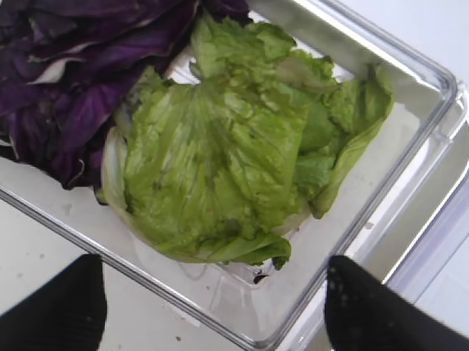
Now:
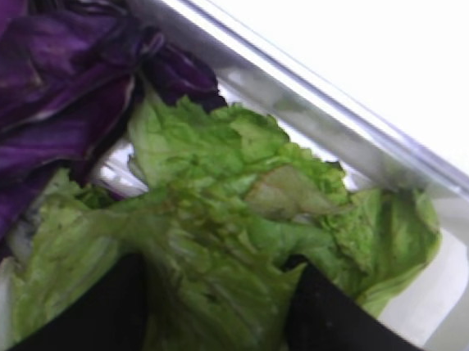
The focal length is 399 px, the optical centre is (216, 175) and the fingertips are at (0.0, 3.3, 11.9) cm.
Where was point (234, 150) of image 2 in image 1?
[259, 51]
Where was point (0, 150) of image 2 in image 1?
[116, 47]
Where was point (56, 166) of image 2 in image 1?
[146, 63]
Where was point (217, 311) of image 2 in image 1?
[256, 144]
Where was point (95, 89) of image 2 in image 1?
[175, 5]
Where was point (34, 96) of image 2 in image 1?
[132, 18]
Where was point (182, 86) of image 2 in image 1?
[225, 10]
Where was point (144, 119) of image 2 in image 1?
[201, 32]
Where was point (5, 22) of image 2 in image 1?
out of view
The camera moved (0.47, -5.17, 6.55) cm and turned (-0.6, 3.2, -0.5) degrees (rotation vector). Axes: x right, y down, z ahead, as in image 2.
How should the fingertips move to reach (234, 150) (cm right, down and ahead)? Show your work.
In image 1: (259, 51)
Lens distortion: small
Corrected for the turn = (259, 51) rotated by (0.6, -3.2, 0.5) degrees = (238, 47)
Parallax in y = 47 − 150 = -103 px
Pixels from centre = 47 − 175 = -128 px
Depth = (focal length × move down − pixels from centre × move ahead) / parallax = (399 × (-5.17) − (-128) × 6.55) / (-103) = (-2062.83 − (-838.4)) / (-103) = -1224.43 / (-103) = 11.9 cm
Right of the camera = (x − centre x) × depth / focal length = (234 − 216) × 11.9 / 399 = 0.5 cm
Down from the camera = (y − centre y) × depth / focal length = (150 − 175) × 11.9 / 399 = -0.7 cm
Offset = (right, down, depth) − fingertips = (0.5, -0.7, 11.9) − (0.0, 3.3, 11.9) = (0.5, -4.0, 0.0) cm
Is that point where the fingertips would close? no
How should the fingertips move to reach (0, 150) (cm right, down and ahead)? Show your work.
In image 1: (116, 47)
Lens distortion: small
Corrected for the turn = (116, 47) rotated by (0.6, -3.2, 0.5) degrees = (93, 39)
Parallax in y = 39 − 150 = -111 px
Pixels from centre = 39 − 175 = -136 px
Depth = (focal length × move down − pixels from centre × move ahead) / parallax = (399 × (-5.17) − (-136) × 6.55) / (-111) = (-2062.83 − (-890.8)) / (-111) = -1172.03 / (-111) = 10.6 cm
Right of the camera = (x − centre x) × depth / focal length = (0 − 216) × 10.6 / 399 = -5.7 cm
Down from the camera = (y − centre y) × depth / focal length = (150 − 175) × 10.6 / 399 = -0.7 cm
Offset = (right, down, depth) − fingertips = (-5.7, -0.7, 10.6) − (0.0, 3.3, 11.9) = (-5.7, -4.0, -1.3) cm
Is that point where the fingertips would close? no
